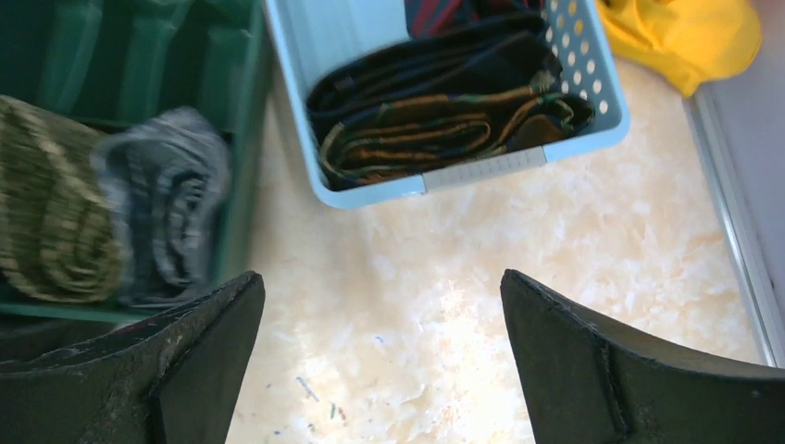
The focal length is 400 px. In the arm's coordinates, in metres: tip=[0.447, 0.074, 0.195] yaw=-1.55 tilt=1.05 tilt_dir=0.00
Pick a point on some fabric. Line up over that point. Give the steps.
Fabric: pixel (58, 245)
Where the gripper would land: (374, 288)
Error right in the picture ≈ -0.195 m
Error up in the picture ≈ 0.022 m
Picture right, in the arm's axes = (cos(yaw), sin(yaw)) = (cos(-1.55), sin(-1.55)) = (0.021, -1.000)
Picture up, in the arm's axes = (-sin(yaw), cos(yaw)) = (1.000, 0.021)
Move = error right * picture right + error up * picture up = -0.195 * (0.021, -1.000) + 0.022 * (1.000, 0.021) = (0.018, 0.195) m
Goal = tip + move = (0.447, 0.074) + (0.018, 0.195) = (0.465, 0.269) m
Length of the move = sqrt(0.018^2 + 0.195^2) = 0.196 m
Lined up before moving (within 0.02 m)? 0.196 >= 0.02, so no
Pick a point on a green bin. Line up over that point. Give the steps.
Green bin: pixel (110, 60)
Where the gripper would land: (374, 288)
Error right in the picture ≈ -0.213 m
Error up in the picture ≈ 0.176 m
Picture right, in the arm's axes = (cos(yaw), sin(yaw)) = (cos(-1.55), sin(-1.55)) = (0.021, -1.000)
Picture up, in the arm's axes = (-sin(yaw), cos(yaw)) = (1.000, 0.021)
Move = error right * picture right + error up * picture up = -0.213 * (0.021, -1.000) + 0.176 * (1.000, 0.021) = (0.172, 0.217) m
Goal = tip + move = (0.447, 0.074) + (0.172, 0.217) = (0.619, 0.291) m
Length of the move = sqrt(0.172^2 + 0.217^2) = 0.277 m
Lined up before moving (within 0.02 m)? 0.277 >= 0.02, so no
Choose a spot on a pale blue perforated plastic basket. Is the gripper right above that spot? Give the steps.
Pale blue perforated plastic basket: pixel (328, 31)
Where the gripper would land: (374, 288)
Error right in the picture ≈ -0.043 m
Error up in the picture ≈ 0.213 m
Picture right, in the arm's axes = (cos(yaw), sin(yaw)) = (cos(-1.55), sin(-1.55)) = (0.021, -1.000)
Picture up, in the arm's axes = (-sin(yaw), cos(yaw)) = (1.000, 0.021)
Move = error right * picture right + error up * picture up = -0.043 * (0.021, -1.000) + 0.213 * (1.000, 0.021) = (0.212, 0.047) m
Goal = tip + move = (0.447, 0.074) + (0.212, 0.047) = (0.659, 0.121) m
Length of the move = sqrt(0.212^2 + 0.047^2) = 0.217 m
Lined up (within 0.02 m)? 0.217 >= 0.02, so no
